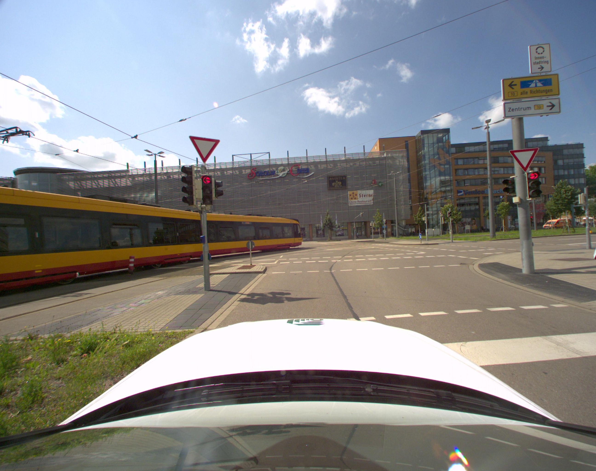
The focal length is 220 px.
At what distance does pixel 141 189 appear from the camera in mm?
70217

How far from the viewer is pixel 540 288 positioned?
549 cm

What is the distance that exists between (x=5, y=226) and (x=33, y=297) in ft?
8.50

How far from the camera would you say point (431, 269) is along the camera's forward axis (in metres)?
8.91

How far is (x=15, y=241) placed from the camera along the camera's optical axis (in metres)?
8.57

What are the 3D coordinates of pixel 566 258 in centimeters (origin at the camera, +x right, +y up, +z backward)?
(1129, -102, -952)

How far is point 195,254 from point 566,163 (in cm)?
11794

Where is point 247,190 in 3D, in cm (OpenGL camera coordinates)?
(-1557, 1212, -6316)

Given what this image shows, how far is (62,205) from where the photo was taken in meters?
8.21

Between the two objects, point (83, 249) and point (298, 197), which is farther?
point (298, 197)

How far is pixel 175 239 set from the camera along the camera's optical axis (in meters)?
16.1

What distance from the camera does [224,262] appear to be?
13.5 m

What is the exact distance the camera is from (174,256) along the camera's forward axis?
42.4 ft

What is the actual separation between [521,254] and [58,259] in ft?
66.7

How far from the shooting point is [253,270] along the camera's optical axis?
9.20m

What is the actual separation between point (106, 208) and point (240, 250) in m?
9.49

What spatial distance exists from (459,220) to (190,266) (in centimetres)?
6090

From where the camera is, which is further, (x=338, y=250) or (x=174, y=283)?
(x=338, y=250)

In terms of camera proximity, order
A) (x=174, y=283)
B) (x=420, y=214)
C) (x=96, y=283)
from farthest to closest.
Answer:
(x=420, y=214) → (x=96, y=283) → (x=174, y=283)

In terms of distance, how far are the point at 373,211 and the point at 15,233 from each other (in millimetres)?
61362

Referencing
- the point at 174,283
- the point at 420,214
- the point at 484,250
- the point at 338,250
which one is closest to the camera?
the point at 174,283

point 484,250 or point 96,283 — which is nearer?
point 96,283

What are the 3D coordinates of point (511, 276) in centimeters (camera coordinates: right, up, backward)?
(654, -130, -698)
